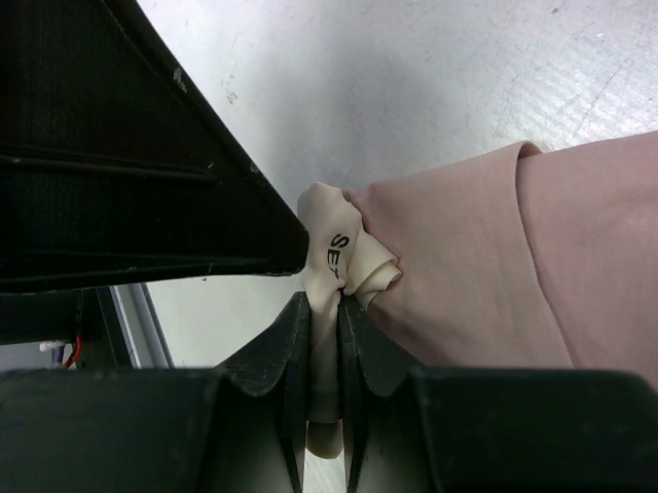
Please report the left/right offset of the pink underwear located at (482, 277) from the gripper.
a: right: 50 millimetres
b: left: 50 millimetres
a
